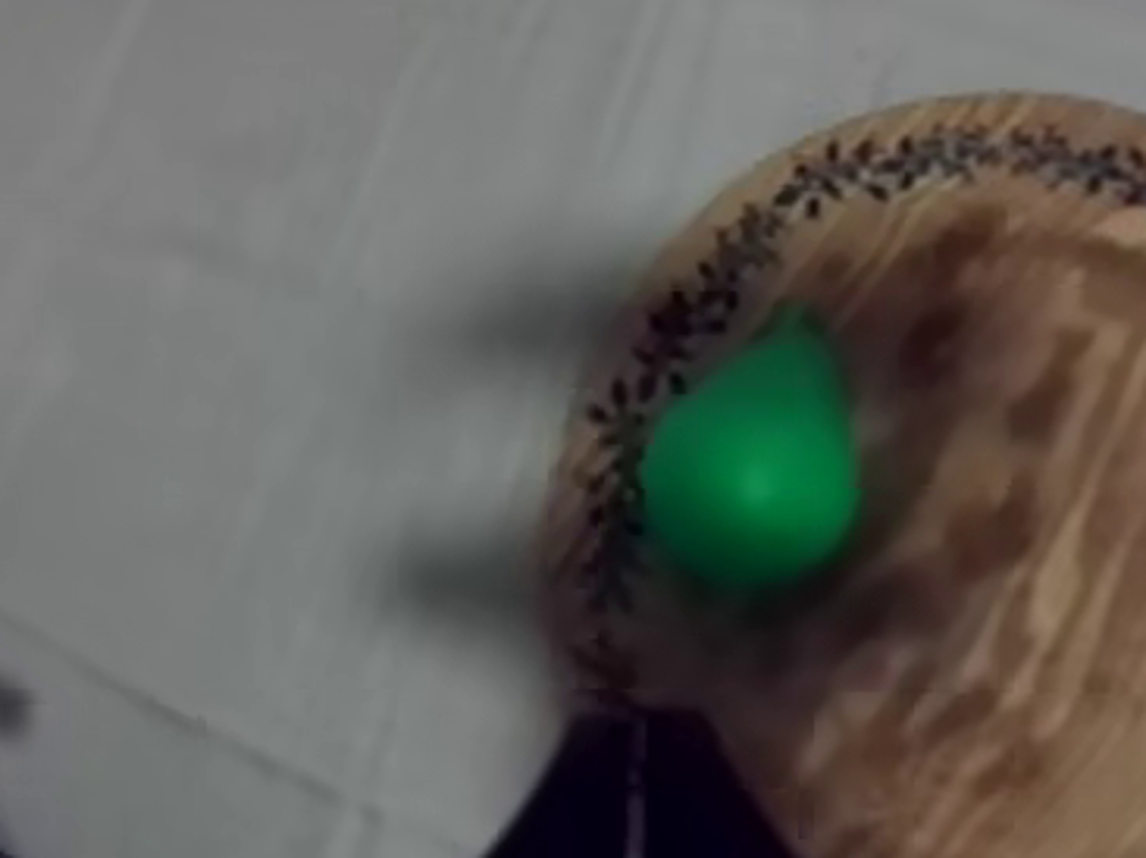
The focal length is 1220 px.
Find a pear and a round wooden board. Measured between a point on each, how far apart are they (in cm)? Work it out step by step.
Pear: at (746, 458), depth ~ 34.0 cm
Round wooden board: at (1081, 718), depth ~ 37.0 cm
Difference in the image plane ~ 13.7 cm
Depth difference = 37.0 - 34.0 = 3.0 cm
Total distance = sqrt(difference in the image plane**2 + depth difference**2) = sqrt(13.7**2 + 3.0**2) = 14.0 cm
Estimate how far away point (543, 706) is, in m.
0.405
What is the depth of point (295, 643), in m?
0.424
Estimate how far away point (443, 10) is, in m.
0.431
